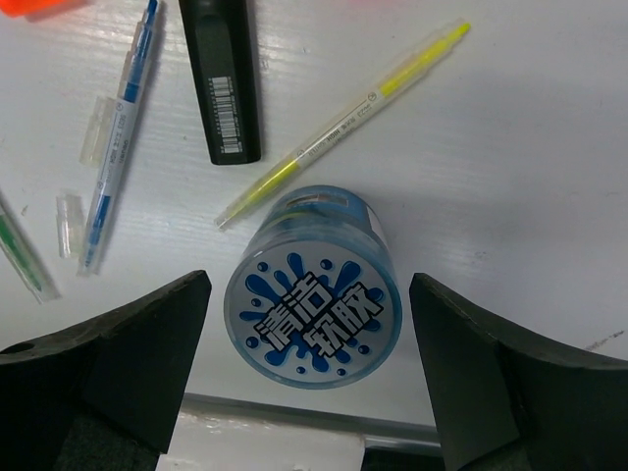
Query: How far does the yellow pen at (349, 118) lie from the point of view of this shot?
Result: About 6.9 in.
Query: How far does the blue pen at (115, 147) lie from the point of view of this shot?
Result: About 7.3 in.
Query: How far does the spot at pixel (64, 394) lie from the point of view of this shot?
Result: About 2.7 in.
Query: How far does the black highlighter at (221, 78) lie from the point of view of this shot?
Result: About 6.4 in.
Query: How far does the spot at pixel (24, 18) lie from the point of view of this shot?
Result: About 6.7 in.
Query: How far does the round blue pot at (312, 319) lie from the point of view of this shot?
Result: About 5.3 in.
